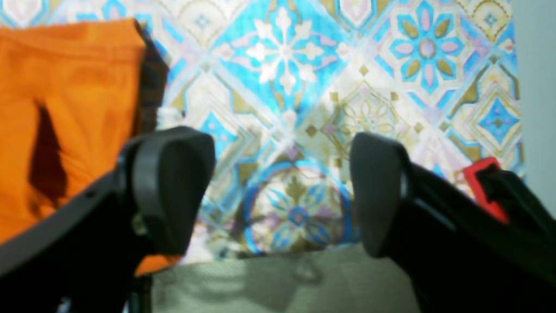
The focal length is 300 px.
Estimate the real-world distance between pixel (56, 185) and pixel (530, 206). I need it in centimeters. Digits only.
34.3

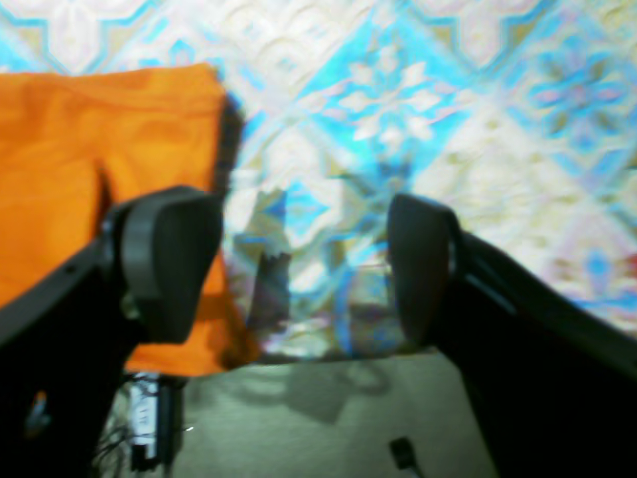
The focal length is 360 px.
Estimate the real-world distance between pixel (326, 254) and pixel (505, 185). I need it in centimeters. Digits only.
12.2

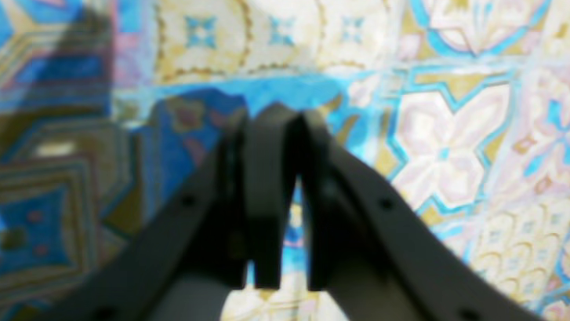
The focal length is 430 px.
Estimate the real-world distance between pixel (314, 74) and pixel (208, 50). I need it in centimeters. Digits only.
4.1

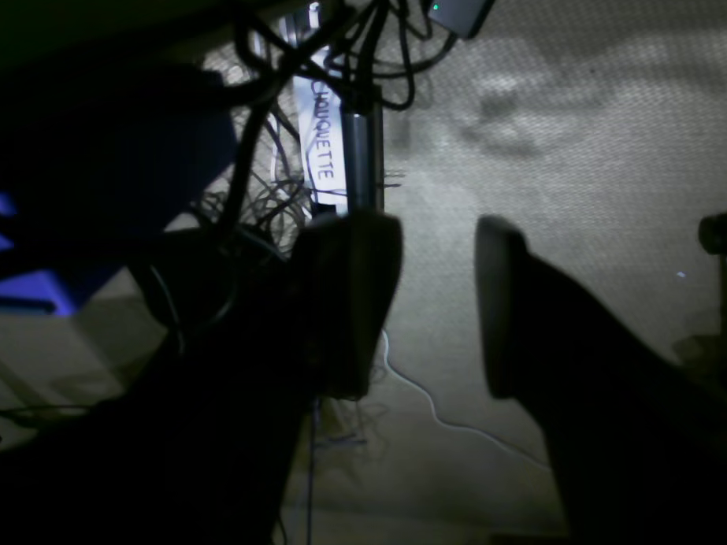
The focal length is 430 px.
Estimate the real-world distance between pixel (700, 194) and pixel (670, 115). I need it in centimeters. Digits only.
12.2

